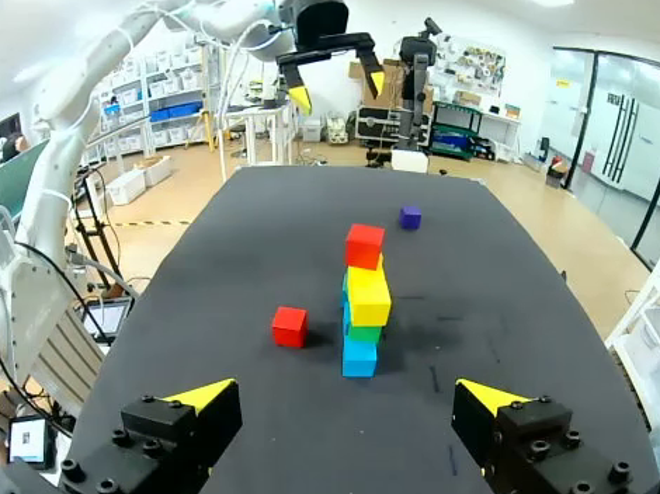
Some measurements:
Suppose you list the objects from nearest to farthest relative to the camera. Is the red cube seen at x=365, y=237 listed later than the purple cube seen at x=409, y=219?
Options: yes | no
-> no
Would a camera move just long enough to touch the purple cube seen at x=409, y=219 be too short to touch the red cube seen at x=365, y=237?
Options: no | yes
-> no
